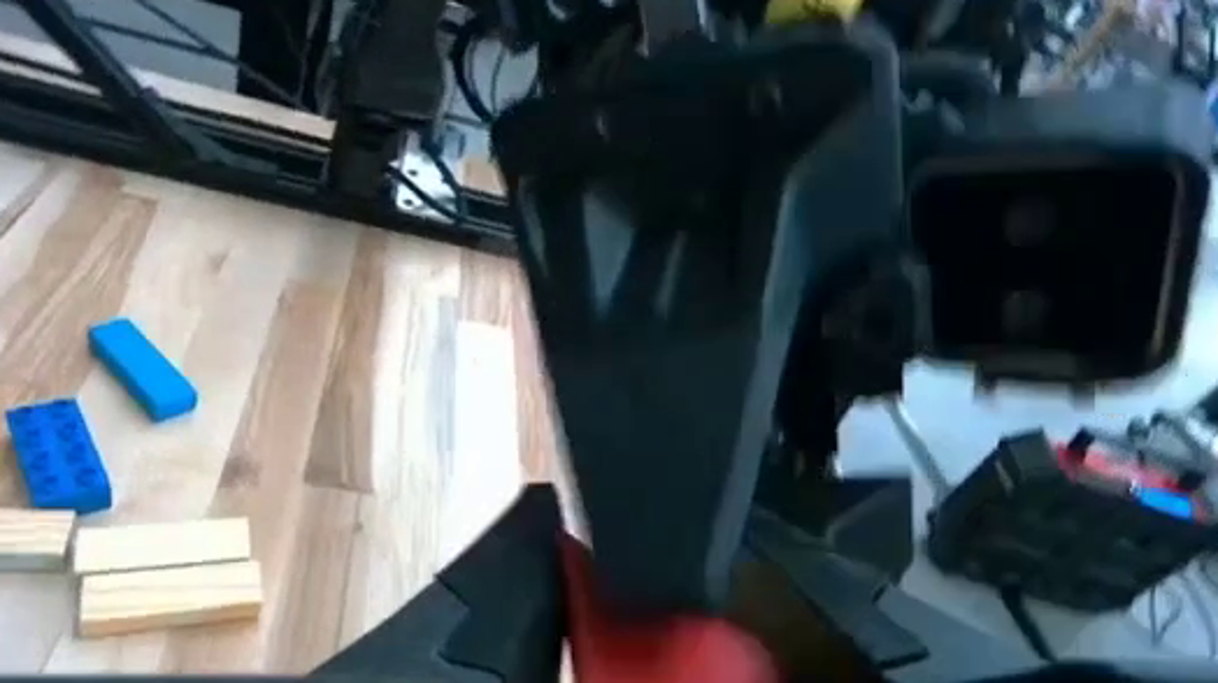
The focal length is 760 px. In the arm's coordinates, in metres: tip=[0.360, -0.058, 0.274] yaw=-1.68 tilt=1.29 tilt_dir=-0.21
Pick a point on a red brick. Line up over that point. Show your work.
Red brick: pixel (677, 679)
Where the gripper would land: (638, 517)
Offset right in the picture ≈ 0.000 m
Offset up in the picture ≈ -0.029 m
Picture right, in the arm's axes = (cos(yaw), sin(yaw)) = (cos(-1.68), sin(-1.68)) = (-0.109, -0.994)
Picture up, in the arm's axes = (-sin(yaw), cos(yaw)) = (0.994, -0.109)
Move = offset right × picture right + offset up × picture up = 0.000 × (-0.109, -0.994) + (-0.029) × (0.994, -0.109) = (-0.029, 0.003) m
New position = tip + move = (0.360, -0.058) + (-0.029, 0.003) = (0.331, -0.055) m
Length of the move = √((-0.029)² + 0.003²) = 0.029 m
Lined up before the move (within 0.02 m)? 0.029 ≥ 0.02, so no
